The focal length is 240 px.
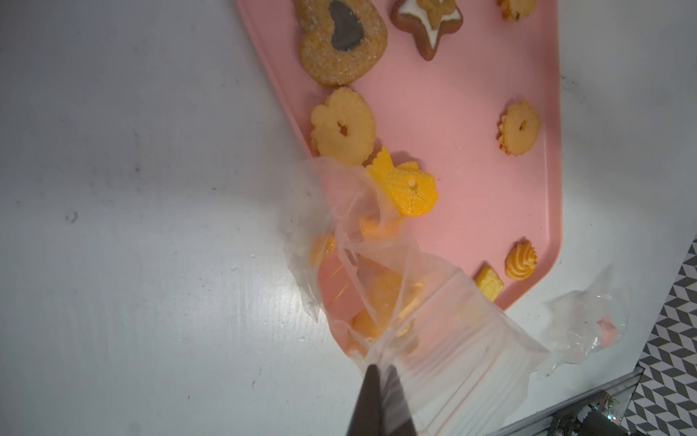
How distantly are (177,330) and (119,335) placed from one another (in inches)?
1.03

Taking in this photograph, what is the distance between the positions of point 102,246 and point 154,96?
2.96 inches

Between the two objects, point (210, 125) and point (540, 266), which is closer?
point (210, 125)

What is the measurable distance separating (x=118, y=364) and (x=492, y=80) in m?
0.311

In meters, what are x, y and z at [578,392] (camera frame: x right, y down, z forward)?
(0.410, 0.294, 0.466)

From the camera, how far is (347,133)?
6.06 inches

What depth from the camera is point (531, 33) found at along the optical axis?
0.202 m

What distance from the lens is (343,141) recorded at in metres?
0.152

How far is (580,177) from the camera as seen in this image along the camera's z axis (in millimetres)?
288

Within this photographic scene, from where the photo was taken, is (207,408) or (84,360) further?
(207,408)

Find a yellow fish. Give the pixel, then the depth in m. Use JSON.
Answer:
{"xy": [411, 192], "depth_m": 0.167}

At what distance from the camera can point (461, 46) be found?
178mm

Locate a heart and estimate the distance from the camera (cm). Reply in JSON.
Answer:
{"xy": [339, 41], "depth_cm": 13.8}

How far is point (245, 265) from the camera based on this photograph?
155 mm

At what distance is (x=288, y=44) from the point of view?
0.135m

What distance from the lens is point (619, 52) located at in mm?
259

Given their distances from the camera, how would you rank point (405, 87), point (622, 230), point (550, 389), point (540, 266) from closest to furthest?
point (405, 87), point (540, 266), point (622, 230), point (550, 389)

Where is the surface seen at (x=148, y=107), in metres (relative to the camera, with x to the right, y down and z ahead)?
(-0.105, -0.055, 0.118)

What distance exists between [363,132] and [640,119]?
394mm
